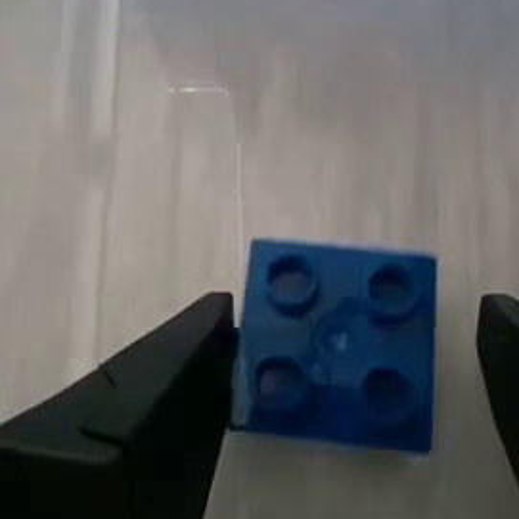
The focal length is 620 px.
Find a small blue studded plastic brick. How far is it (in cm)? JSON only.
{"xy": [334, 376], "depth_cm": 9.5}
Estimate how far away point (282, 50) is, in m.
0.144
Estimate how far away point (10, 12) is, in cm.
15.0
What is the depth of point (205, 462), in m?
0.089
